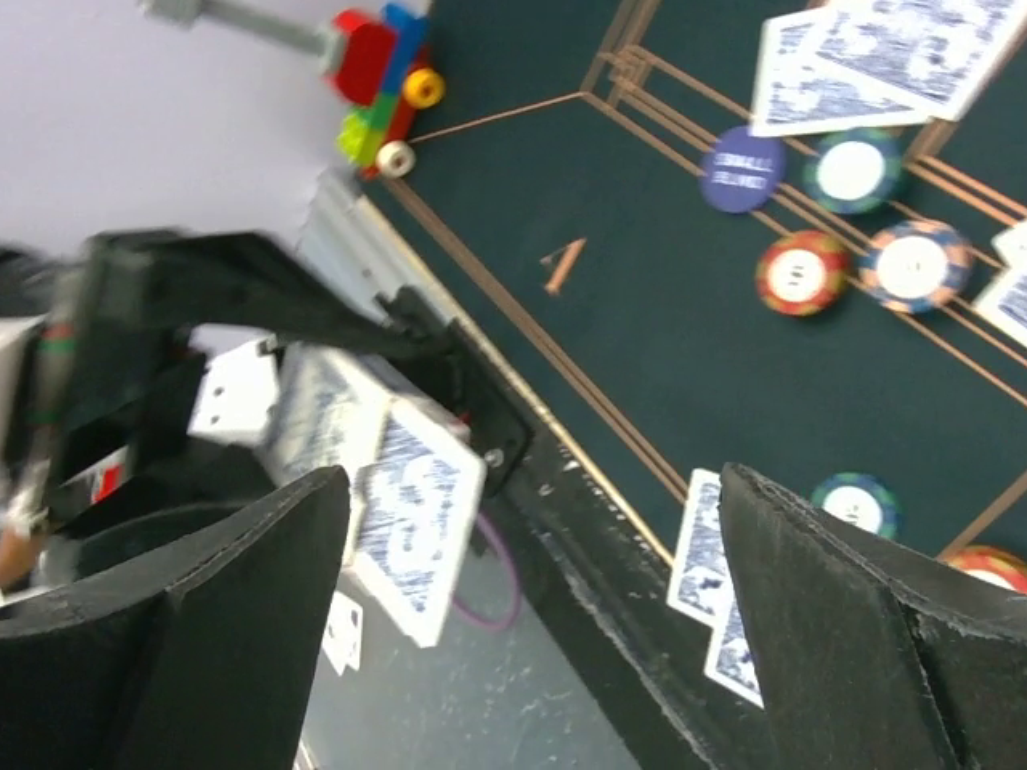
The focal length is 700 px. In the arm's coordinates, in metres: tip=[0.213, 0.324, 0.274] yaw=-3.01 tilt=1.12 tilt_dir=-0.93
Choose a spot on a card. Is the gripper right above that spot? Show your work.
Card: pixel (700, 576)
Where the gripper would land: (916, 485)
Gap right in the image ≈ -0.121 m
Gap up in the image ≈ -0.056 m
Image right, in the arm's axes = (cos(yaw), sin(yaw)) = (cos(-3.01), sin(-3.01)) = (-0.991, -0.131)
Image up, in the arm's axes = (-sin(yaw), cos(yaw)) = (0.131, -0.991)
Move = gap right · image right + gap up · image up = -0.121 · (-0.991, -0.131) + (-0.056) · (0.131, -0.991) = (0.113, 0.071) m
New position = tip + move = (0.213, 0.324) + (0.113, 0.071) = (0.326, 0.395) m
Distance to move = √(0.113² + 0.071²) = 0.133 m
Lined up (within 0.02 m)? 0.133 ≥ 0.02, so no
